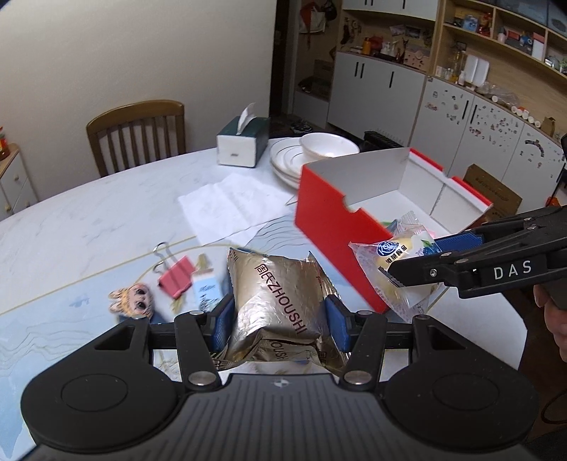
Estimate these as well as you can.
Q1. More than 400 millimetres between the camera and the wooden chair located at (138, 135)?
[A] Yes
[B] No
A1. A

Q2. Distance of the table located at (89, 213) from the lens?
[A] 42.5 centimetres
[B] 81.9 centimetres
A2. A

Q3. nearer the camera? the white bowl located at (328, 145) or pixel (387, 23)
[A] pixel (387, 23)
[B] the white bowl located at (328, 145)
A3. B

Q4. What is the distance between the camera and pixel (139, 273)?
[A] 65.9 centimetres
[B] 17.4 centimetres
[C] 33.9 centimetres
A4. C

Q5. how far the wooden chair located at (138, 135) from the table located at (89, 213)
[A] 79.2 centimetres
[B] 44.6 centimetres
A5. A

